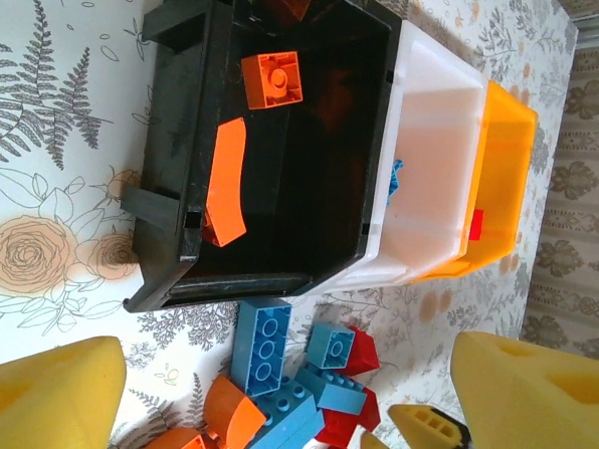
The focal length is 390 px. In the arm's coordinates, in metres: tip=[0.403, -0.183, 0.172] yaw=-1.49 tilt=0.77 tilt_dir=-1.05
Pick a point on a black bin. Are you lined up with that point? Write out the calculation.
Black bin: at (172, 148)
Going straight down, the gripper lands at: (97, 242)
Error right in the picture ≈ 0.025 m
Error up in the picture ≈ 0.049 m
Picture right, in the arm's axes = (cos(yaw), sin(yaw)) = (cos(-1.49), sin(-1.49)) = (0.081, -0.997)
Picture up, in the arm's axes = (-sin(yaw), cos(yaw)) = (0.997, 0.081)
Move = error right × picture right + error up × picture up = 0.025 × (0.081, -0.997) + 0.049 × (0.997, 0.081) = (0.051, -0.021) m
Target = tip + move = (0.403, -0.183) + (0.051, -0.021) = (0.454, -0.204) m
Length of the move = √(0.051² + (-0.021)²) = 0.055 m
Lined up (within 0.02 m)? 0.055 ≥ 0.02, so no
